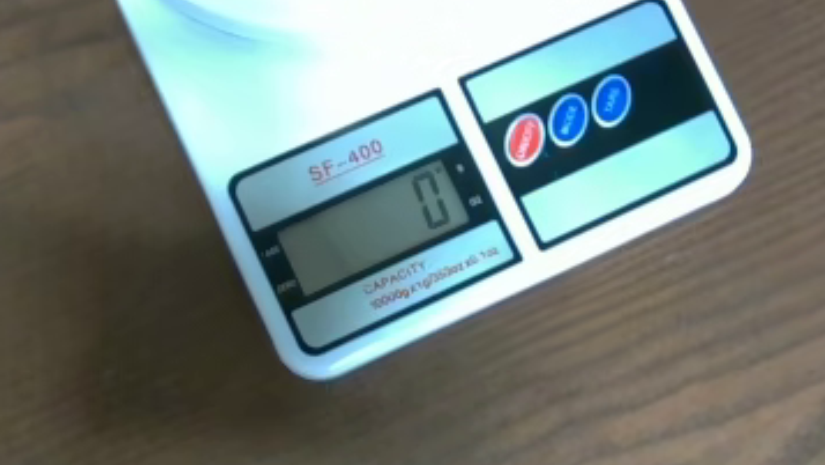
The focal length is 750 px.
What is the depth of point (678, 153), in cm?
21.7
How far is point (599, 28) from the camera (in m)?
0.220
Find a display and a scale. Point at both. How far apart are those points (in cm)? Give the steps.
Display: pixel (389, 218), depth ≈ 21.2 cm
Scale: pixel (447, 100), depth ≈ 21.6 cm
Offset in the image plane ≈ 3.9 cm
Depth offset = 21.6 − 21.2 = 0.4 cm
Total distance = √(offset in the image plane² + depth offset²) = √(3.9² + 0.4²) = 3.9 cm
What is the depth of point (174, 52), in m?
0.215
